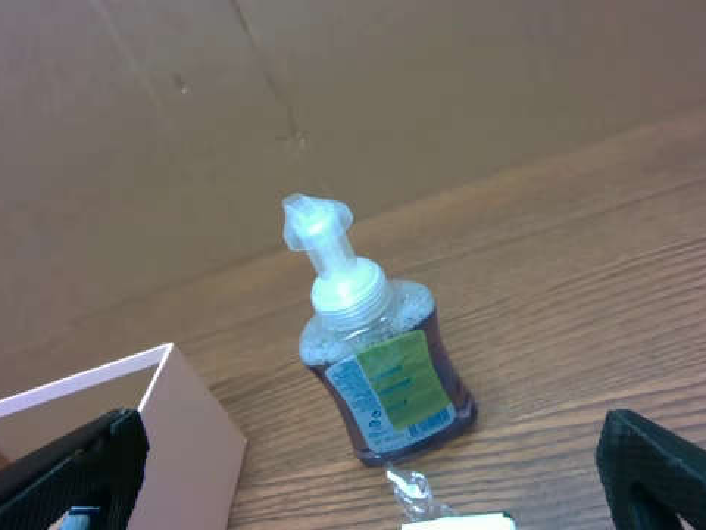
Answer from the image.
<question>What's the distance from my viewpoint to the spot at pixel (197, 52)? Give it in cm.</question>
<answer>53.5</answer>
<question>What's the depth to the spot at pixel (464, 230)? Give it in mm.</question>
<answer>515</answer>
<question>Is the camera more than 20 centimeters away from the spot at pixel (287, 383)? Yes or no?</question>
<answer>Yes.</answer>
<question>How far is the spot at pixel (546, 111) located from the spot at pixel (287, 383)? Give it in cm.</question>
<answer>42.9</answer>
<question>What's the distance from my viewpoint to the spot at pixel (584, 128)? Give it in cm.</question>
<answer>56.8</answer>
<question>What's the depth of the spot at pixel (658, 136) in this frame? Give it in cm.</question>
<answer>52.1</answer>
